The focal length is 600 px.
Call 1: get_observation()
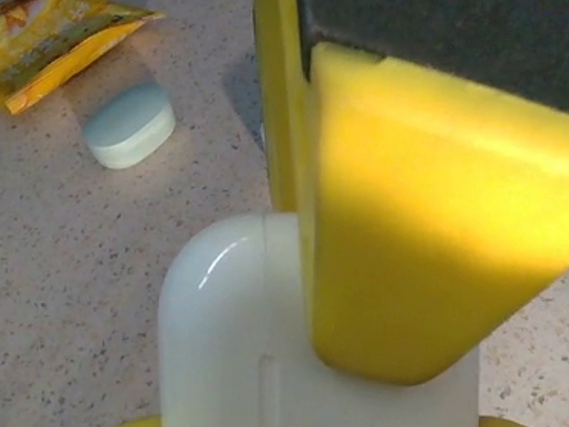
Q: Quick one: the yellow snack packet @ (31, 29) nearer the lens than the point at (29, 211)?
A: nope
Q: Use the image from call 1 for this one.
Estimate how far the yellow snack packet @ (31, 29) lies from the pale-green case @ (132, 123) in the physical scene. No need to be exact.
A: 166 mm
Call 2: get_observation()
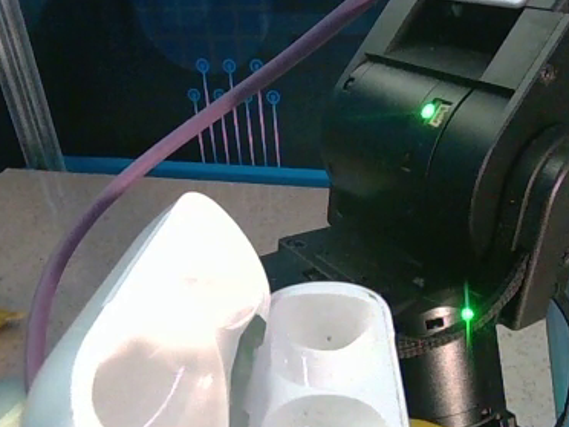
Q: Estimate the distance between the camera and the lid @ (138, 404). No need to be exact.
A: 58 mm
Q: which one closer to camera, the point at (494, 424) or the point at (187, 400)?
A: the point at (187, 400)
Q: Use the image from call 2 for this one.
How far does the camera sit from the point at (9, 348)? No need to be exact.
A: 509 mm
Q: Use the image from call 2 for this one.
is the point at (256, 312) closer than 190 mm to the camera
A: yep
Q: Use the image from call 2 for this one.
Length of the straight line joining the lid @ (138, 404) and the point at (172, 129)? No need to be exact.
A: 798 mm
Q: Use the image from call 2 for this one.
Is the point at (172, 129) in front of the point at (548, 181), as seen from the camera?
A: nope
